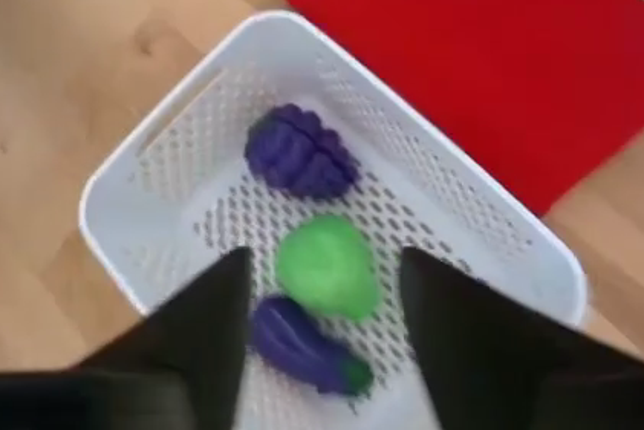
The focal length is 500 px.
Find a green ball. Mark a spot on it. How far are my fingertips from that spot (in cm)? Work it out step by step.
Where the fingertips would meet: pixel (331, 274), depth ≈ 11.0 cm
Green ball: pixel (328, 267), depth ≈ 23.9 cm
Forward = object depth − fingertip depth = 23.9 − 11.0 = 12.9 cm
Right of the fingertips ≈ 1.0 cm
Down from the fingertips ≈ 1.9 cm
Distance = √(forward² + right² + down²) = √(12.9² + 1.0² + 1.9²) = 13.1 cm
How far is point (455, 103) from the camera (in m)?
0.27
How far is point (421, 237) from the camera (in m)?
0.27
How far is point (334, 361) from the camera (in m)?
0.25
